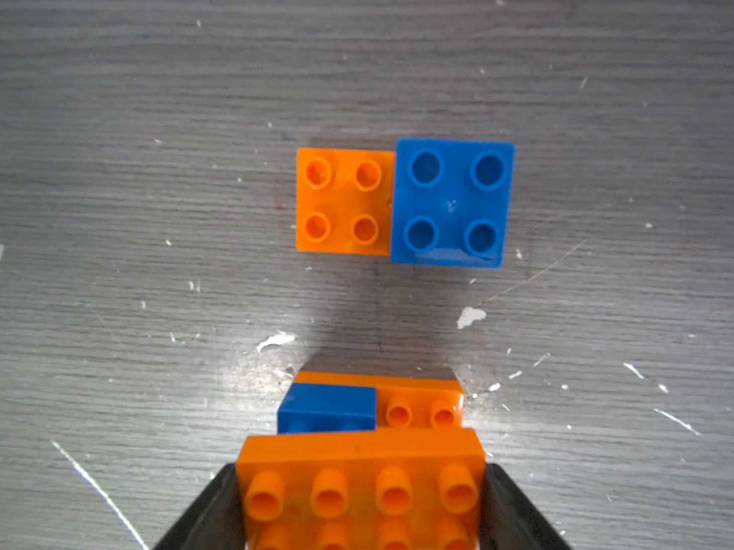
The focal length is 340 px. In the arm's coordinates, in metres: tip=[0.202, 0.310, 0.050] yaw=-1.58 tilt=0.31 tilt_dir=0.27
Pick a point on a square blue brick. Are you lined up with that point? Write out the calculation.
Square blue brick: pixel (452, 203)
Spot straight below the gripper: (373, 479)
Error right in the picture ≈ 0.020 m
Error up in the picture ≈ 0.071 m
Picture right, in the arm's axes = (cos(yaw), sin(yaw)) = (cos(-1.58), sin(-1.58)) = (-0.009, -1.000)
Picture up, in the arm's axes = (-sin(yaw), cos(yaw)) = (1.000, -0.009)
Move = error right × picture right + error up × picture up = 0.020 × (-0.009, -1.000) + 0.071 × (1.000, -0.009) = (0.071, -0.021) m
New position = tip + move = (0.202, 0.310) + (0.071, -0.021) = (0.273, 0.289) m
Length of the move = √(0.071² + (-0.021)²) = 0.074 m
Lined up (within 0.02 m)? 0.074 ≥ 0.02, so no
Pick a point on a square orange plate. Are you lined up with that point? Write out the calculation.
Square orange plate: pixel (344, 200)
Spot straight below the gripper: (373, 479)
Error right in the picture ≈ -0.012 m
Error up in the picture ≈ 0.074 m
Picture right, in the arm's axes = (cos(yaw), sin(yaw)) = (cos(-1.58), sin(-1.58)) = (-0.009, -1.000)
Picture up, in the arm's axes = (-sin(yaw), cos(yaw)) = (1.000, -0.009)
Move = error right × picture right + error up × picture up = -0.012 × (-0.009, -1.000) + 0.074 × (1.000, -0.009) = (0.074, 0.011) m
New position = tip + move = (0.202, 0.310) + (0.074, 0.011) = (0.276, 0.321) m
Length of the move = √(0.074² + 0.011²) = 0.075 m
Lined up (within 0.02 m)? 0.075 ≥ 0.02, so no
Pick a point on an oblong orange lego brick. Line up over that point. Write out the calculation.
Oblong orange lego brick: pixel (359, 497)
Spot straight below the gripper: (373, 479)
Error right in the picture ≈ -0.002 m
Error up in the picture ≈ 0.005 m, ignoring height (the point only appears below the landing spot because of the viewpoint)
Picture right, in the arm's axes = (cos(yaw), sin(yaw)) = (cos(-1.58), sin(-1.58)) = (-0.009, -1.000)
Picture up, in the arm's axes = (-sin(yaw), cos(yaw)) = (1.000, -0.009)
Move = error right × picture right + error up × picture up = -0.002 × (-0.009, -1.000) + 0.005 × (1.000, -0.009) = (0.005, 0.002) m
New position = tip + move = (0.202, 0.310) + (0.005, 0.002) = (0.207, 0.312) m
Length of the move = √(0.005² + 0.002²) = 0.005 m
Lined up already (within 0.02 m)? 0.005 < 0.02, so yes
